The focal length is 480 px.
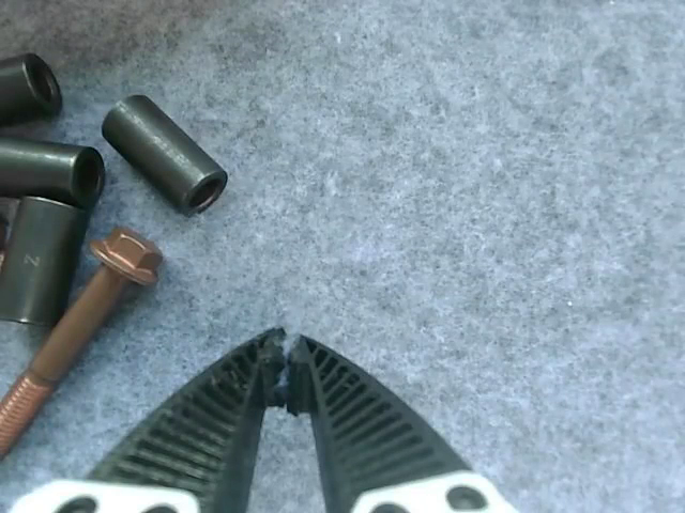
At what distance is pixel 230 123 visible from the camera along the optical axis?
14.8 cm

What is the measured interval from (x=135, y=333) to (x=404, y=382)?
0.258 ft

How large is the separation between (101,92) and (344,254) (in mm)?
91

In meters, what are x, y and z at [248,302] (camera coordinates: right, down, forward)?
(-0.029, 0.013, 0.141)

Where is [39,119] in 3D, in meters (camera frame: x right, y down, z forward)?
(-0.092, -0.041, 0.143)

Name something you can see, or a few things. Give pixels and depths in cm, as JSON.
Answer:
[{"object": "sleeve", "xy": [163, 154], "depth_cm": 13.4}, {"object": "bolt", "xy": [80, 316], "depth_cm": 12.7}]

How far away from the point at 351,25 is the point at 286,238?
7.1 centimetres

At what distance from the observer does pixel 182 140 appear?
0.138m

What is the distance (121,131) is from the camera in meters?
0.135

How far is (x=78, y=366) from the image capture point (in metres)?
0.139

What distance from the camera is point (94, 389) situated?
0.454 ft

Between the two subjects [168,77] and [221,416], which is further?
[168,77]

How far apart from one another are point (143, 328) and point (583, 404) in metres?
0.126

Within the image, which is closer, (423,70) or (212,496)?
(212,496)

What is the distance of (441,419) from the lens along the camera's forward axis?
13.6 cm

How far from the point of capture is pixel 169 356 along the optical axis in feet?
0.457

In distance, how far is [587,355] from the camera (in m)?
0.136

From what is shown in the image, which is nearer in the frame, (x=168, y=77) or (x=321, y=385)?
(x=321, y=385)
